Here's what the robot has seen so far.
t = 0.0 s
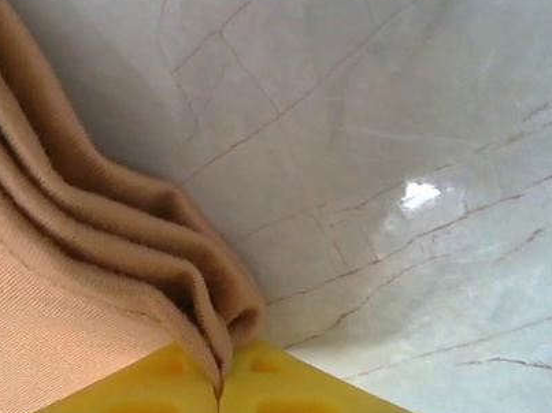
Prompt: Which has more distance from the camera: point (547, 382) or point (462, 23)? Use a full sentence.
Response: Of the two, point (462, 23) and point (547, 382), the farther is point (547, 382).

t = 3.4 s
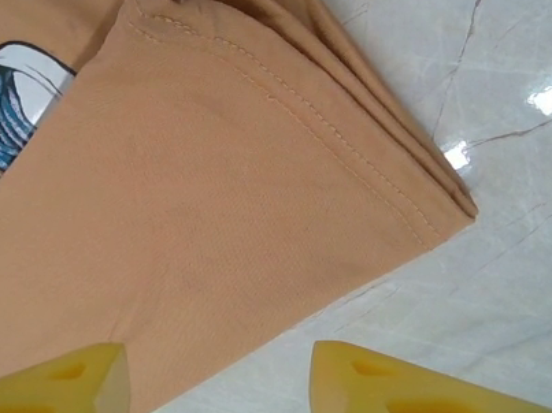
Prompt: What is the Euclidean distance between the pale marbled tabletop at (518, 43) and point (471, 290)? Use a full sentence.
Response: The pale marbled tabletop at (518, 43) and point (471, 290) sit about 0.084 m from each other.

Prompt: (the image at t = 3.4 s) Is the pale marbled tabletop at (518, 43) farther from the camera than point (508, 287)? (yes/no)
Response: no

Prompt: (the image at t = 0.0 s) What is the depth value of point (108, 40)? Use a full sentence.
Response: Point (108, 40) is at a depth of 0.067 m.

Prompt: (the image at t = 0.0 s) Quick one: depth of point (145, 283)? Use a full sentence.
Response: The camera is separated from point (145, 283) by 0.084 m.

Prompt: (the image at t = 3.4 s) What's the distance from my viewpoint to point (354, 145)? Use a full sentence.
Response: Point (354, 145) has a depth from the camera of 0.175 m.

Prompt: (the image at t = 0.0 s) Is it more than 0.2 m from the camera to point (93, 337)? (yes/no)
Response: no

